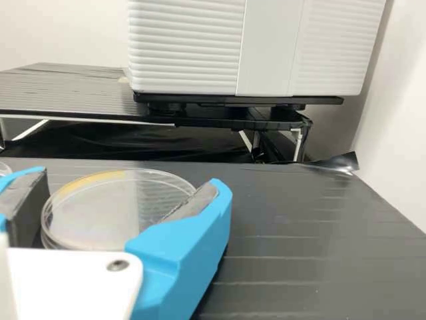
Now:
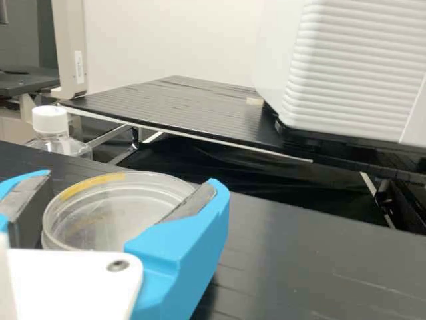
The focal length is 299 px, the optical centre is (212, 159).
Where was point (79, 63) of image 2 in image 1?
out of view
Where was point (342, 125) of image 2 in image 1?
[184, 84]
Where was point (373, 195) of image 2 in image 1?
[250, 151]
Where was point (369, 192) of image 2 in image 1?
[247, 150]
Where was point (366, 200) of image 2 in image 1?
[245, 158]
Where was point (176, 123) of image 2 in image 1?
[27, 106]
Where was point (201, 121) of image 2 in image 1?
[59, 101]
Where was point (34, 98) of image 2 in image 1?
out of view
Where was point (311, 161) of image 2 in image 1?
[173, 124]
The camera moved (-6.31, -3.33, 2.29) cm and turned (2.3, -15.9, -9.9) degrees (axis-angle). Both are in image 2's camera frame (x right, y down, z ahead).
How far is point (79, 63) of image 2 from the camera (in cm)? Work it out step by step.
In image 1: out of view, so can't triangulate
Depth by eye ≈ 48.3 cm
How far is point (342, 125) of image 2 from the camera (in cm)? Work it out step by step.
In image 1: (184, 84)
Lens distortion: small
With the camera's turn undone = (184, 84) rotated by (-2.3, 15.9, 9.9) degrees = (280, 99)
Disparity in x = 280 - 342 = -62 px
Pixels from centre = 280 - 212 = 68 px
Depth = (focal length * move right - pixels from centre * move ahead) / disparity = (299 * (-6.31) - 68 * 2.29) / (-62) = (-1886.69 - 155.72) / (-62) = -2042.41 / (-62) = 32.9 cm
